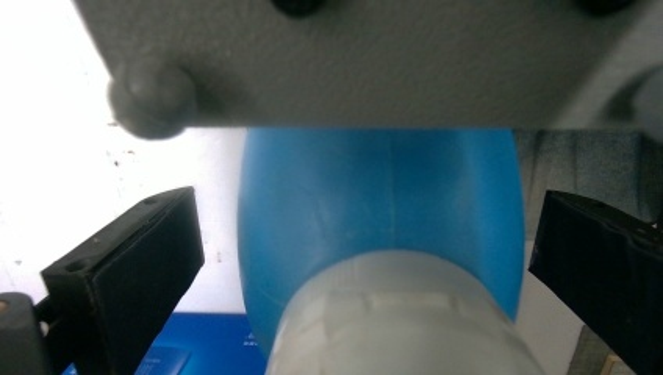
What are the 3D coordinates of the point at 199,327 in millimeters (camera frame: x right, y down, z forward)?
(-119, 125, 303)

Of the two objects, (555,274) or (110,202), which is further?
(110,202)

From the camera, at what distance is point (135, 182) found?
0.277 metres

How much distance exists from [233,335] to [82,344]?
25.5 cm

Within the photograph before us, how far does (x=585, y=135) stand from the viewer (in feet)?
1.246

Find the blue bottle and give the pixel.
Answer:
[383,211]

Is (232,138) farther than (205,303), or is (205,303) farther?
(205,303)

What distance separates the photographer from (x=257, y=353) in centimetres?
27.4

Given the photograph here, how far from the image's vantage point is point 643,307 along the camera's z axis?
65mm

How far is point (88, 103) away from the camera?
0.257 m

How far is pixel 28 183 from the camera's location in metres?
0.282

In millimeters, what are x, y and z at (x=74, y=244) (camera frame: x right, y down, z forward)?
(-230, 51, 301)

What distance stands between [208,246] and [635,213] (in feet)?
1.587

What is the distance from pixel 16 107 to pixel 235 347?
0.255m

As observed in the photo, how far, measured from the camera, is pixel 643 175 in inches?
14.59

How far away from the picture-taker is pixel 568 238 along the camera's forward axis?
3.22 inches

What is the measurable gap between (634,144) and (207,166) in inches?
16.84

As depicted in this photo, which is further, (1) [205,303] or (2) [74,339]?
(1) [205,303]
